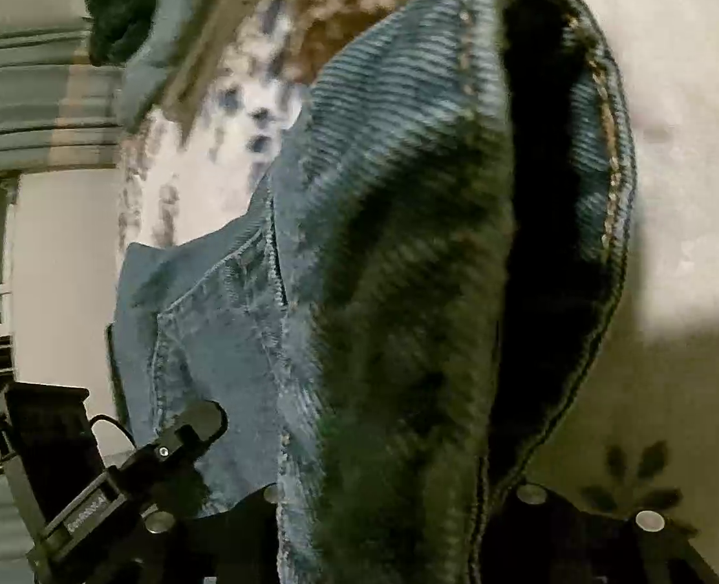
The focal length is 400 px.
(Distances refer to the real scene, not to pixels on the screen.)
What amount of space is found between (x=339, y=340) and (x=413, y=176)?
0.089ft

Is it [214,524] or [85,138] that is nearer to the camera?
[214,524]

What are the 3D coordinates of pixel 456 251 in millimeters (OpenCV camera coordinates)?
(13, -6, 53)

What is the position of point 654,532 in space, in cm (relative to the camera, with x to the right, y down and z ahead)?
(6.0, 4.9, 5.3)

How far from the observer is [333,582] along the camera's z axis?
0.191ft

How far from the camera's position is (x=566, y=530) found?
0.061 metres

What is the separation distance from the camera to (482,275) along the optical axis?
0.170 ft

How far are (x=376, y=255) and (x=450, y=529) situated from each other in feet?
0.150

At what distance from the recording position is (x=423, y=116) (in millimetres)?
54

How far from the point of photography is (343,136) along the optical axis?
6.3 centimetres

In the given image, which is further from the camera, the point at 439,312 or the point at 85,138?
the point at 85,138

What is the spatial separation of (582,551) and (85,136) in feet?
6.293

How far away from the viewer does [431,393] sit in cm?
5.4

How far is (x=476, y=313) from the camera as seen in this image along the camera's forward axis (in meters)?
0.053

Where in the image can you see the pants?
(406, 264)

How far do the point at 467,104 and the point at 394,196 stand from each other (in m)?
0.018

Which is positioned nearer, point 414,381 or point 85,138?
point 414,381

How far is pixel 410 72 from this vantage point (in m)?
0.055
